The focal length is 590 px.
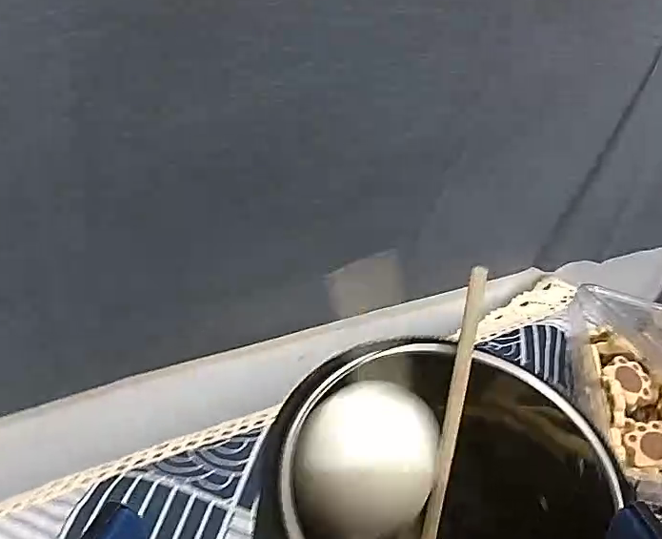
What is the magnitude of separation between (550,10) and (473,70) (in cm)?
5.7

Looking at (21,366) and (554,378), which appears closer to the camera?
(21,366)

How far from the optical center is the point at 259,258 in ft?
1.027

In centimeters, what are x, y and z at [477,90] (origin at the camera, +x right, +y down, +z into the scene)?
(7.7, -9.8, 30.0)

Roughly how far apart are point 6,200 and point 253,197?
0.117 metres

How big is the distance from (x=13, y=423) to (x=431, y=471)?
245mm

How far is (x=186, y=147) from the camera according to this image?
0.243 metres

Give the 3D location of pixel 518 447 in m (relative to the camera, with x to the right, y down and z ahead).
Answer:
(0.062, 0.058, 0.179)

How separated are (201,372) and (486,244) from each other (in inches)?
8.50

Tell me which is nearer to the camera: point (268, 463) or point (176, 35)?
point (268, 463)

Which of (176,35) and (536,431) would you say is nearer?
(536,431)

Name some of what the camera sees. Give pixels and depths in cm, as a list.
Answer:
- chopstick (447,450): 17.6 cm
- white spoon (371,465): 17.2 cm

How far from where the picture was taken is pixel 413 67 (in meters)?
0.270

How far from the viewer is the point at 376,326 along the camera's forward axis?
0.406 metres

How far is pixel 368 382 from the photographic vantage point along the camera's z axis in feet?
0.566

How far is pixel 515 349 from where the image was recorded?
0.410 metres

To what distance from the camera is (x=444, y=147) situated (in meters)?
0.321

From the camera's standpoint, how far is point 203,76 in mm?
224
